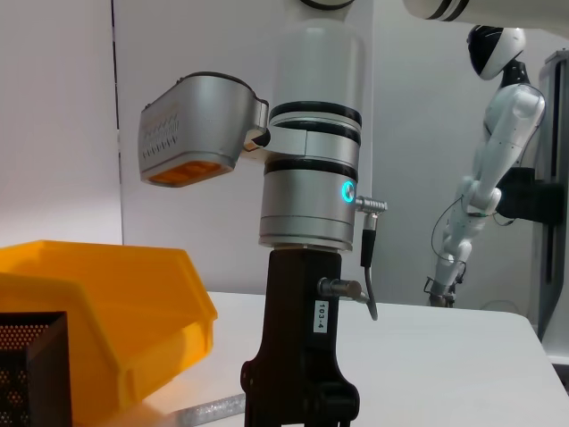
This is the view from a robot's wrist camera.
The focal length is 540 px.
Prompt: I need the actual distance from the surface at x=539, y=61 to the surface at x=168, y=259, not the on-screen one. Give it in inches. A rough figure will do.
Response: 93

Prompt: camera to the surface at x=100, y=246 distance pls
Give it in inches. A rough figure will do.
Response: 21

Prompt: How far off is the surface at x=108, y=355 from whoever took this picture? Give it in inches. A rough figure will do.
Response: 15

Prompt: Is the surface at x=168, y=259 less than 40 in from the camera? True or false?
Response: True

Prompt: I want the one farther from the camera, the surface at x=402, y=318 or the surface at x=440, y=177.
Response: surface at x=440, y=177

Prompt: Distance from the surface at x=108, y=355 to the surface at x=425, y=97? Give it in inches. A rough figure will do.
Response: 96

